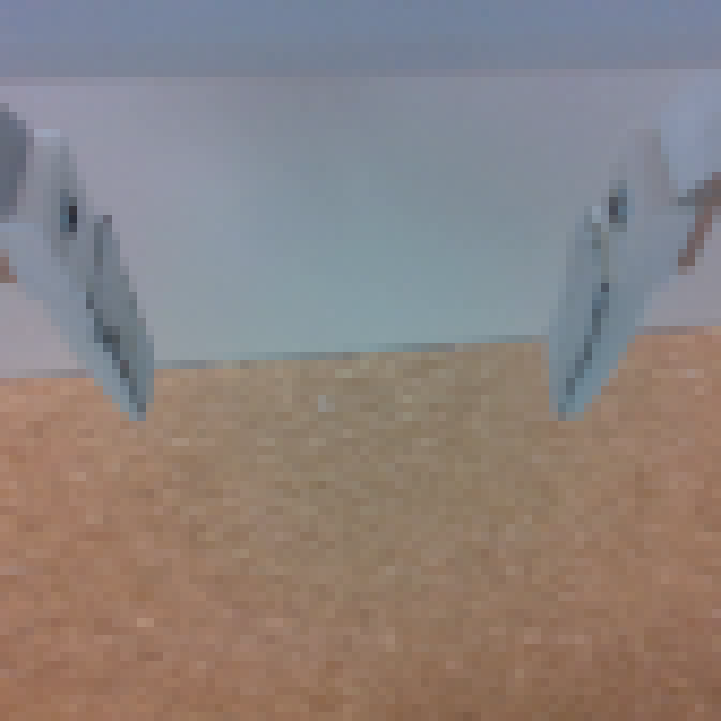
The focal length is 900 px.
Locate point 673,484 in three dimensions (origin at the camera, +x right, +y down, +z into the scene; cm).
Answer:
(15.6, 6.3, 46.4)

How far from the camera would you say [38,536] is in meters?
0.44

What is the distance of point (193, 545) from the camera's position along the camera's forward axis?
0.44 meters

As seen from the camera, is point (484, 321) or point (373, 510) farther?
point (484, 321)

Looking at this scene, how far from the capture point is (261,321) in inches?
20.05

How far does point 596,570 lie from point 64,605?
0.25 metres

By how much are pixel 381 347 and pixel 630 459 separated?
152 mm

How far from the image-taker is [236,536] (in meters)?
0.44

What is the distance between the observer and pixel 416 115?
43.7cm

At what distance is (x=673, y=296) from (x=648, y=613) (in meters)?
0.21

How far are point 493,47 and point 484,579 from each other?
9.76 inches

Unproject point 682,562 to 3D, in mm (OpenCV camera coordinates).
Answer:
(148, 95, 431)

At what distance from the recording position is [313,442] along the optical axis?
0.48 metres

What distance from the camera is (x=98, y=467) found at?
1.541ft

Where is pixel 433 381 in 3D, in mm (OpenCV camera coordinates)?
(37, 12, 513)

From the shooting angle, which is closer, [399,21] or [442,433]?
[399,21]

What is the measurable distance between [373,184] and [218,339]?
129mm

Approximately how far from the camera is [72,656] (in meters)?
0.40

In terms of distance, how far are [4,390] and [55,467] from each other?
2.64 inches

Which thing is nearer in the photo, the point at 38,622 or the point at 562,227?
the point at 38,622

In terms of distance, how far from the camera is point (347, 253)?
0.49 meters
